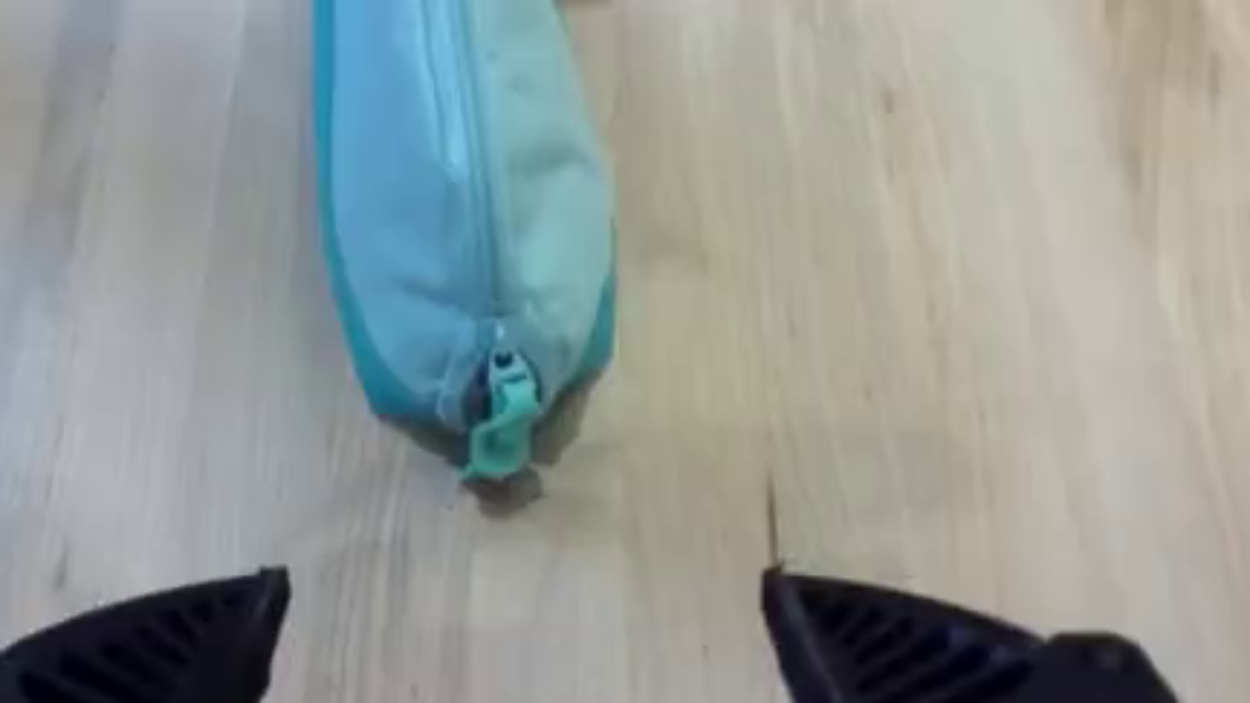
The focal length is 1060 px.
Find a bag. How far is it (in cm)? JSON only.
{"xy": [461, 169], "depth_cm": 26.5}
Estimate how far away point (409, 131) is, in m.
0.278
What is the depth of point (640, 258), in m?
0.357
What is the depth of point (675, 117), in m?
0.381
